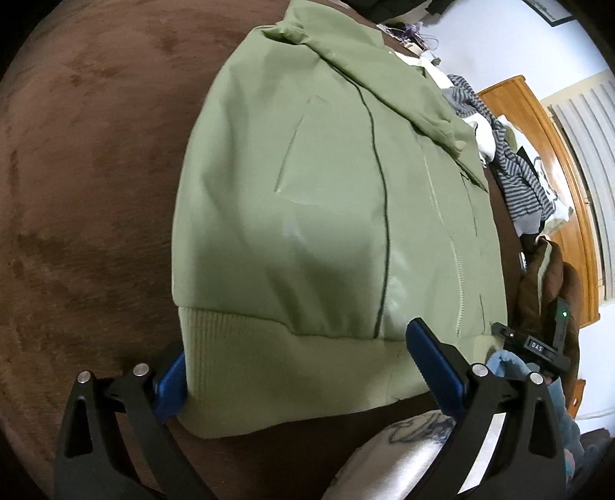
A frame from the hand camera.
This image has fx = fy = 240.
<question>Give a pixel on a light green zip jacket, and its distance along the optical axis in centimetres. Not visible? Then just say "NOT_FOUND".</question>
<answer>(327, 200), 13.8 cm</answer>
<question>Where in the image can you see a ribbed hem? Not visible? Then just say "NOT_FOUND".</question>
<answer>(277, 369)</answer>
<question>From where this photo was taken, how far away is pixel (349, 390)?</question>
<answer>11.2 cm</answer>
